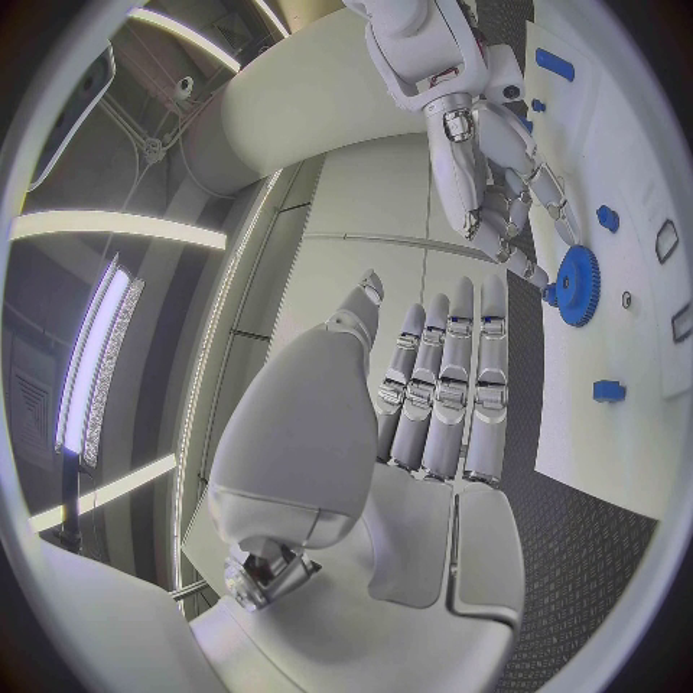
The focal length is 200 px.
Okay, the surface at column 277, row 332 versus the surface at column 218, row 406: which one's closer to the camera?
the surface at column 277, row 332
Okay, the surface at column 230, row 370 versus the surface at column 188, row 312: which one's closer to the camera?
the surface at column 188, row 312
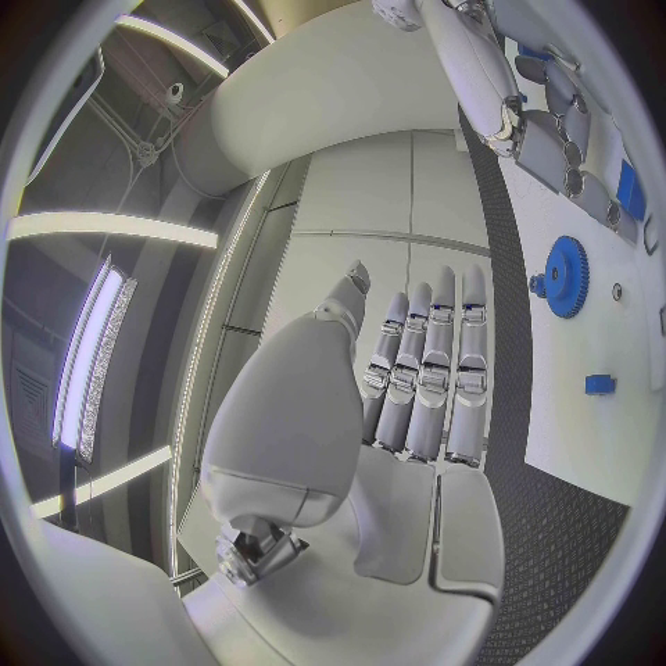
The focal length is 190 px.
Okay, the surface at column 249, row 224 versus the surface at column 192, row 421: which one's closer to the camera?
the surface at column 192, row 421
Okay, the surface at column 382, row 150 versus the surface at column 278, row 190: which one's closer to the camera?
the surface at column 382, row 150
